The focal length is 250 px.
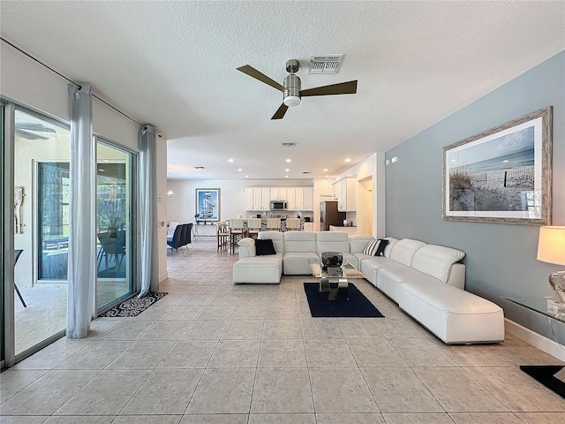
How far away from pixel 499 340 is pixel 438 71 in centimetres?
273

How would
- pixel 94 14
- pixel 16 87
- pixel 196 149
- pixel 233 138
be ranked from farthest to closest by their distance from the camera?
pixel 196 149 → pixel 233 138 → pixel 16 87 → pixel 94 14

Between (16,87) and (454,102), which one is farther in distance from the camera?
(454,102)

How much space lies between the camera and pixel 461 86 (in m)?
2.78

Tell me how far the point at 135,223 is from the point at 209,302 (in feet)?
5.85

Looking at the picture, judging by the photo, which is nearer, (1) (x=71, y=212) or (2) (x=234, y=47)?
(2) (x=234, y=47)

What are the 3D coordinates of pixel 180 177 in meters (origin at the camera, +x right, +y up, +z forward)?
(-4.43, 1.48, 10.77)

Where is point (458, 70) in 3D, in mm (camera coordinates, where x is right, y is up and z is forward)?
(1744, 1403, 2453)

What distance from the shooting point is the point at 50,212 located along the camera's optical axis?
269 cm

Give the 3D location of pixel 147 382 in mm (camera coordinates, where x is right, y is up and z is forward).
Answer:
(-1058, -1343, 1947)

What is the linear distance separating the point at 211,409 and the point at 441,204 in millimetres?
3955

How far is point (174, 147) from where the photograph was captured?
18.1 ft

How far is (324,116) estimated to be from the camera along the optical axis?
3686 millimetres

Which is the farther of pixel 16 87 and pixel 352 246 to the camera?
pixel 352 246

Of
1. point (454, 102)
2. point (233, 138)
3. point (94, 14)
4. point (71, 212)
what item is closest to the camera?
point (94, 14)

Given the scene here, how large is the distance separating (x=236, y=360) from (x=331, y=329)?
1139 mm

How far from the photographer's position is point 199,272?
5.55 meters

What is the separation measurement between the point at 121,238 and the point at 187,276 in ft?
5.55

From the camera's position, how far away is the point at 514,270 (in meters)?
2.63

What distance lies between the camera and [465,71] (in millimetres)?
2484

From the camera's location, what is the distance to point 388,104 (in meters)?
3.28

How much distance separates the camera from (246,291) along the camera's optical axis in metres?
4.19

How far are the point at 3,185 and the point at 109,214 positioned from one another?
1.50 m
